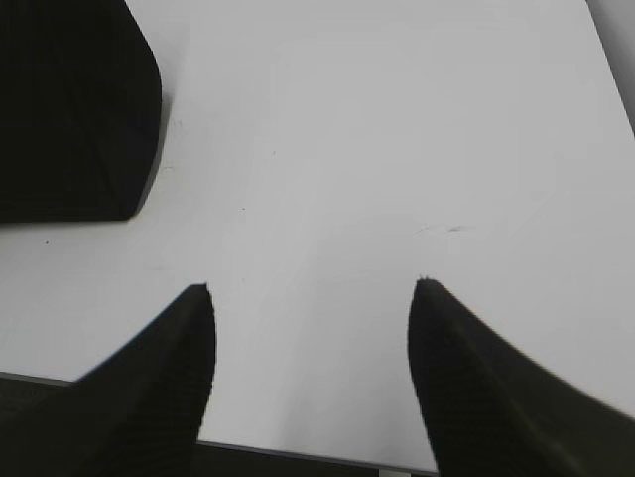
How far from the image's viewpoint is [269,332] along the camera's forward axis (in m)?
0.35

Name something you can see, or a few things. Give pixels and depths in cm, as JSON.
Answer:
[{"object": "black bag", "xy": [69, 110], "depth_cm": 32.3}]

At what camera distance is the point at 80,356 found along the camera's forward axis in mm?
334

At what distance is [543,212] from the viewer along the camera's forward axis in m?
0.41

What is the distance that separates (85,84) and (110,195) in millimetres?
84

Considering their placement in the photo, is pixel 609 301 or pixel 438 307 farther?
pixel 609 301

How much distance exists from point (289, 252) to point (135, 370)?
0.30 m

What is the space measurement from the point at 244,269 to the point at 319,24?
0.32 meters

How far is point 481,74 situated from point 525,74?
4.5 cm

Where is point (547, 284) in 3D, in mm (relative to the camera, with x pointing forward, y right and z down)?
(368, 171, 48)

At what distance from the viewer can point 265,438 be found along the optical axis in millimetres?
307

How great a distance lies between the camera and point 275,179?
0.42 metres

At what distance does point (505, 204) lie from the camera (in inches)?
16.17

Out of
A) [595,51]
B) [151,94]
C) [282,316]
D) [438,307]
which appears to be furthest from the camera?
[595,51]

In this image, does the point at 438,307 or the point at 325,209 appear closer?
the point at 438,307

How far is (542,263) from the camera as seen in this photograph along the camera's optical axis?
378 mm

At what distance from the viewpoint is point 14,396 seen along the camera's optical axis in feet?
1.04

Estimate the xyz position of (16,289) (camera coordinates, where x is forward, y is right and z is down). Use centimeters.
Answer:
(36.1, -22.3, 5.1)
